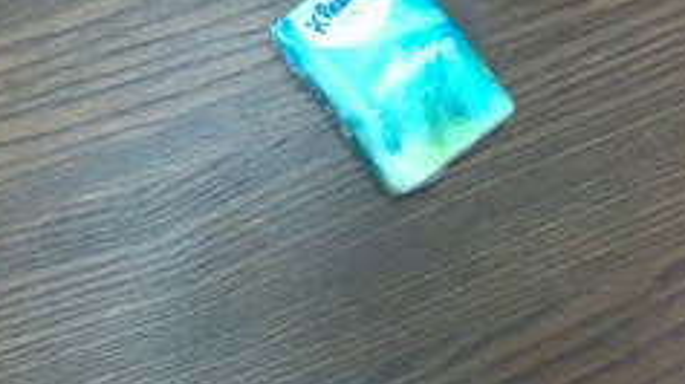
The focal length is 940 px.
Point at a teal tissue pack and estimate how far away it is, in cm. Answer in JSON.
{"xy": [377, 50], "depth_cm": 32.1}
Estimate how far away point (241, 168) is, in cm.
34.7
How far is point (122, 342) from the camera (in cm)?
34.3
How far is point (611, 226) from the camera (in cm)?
33.8
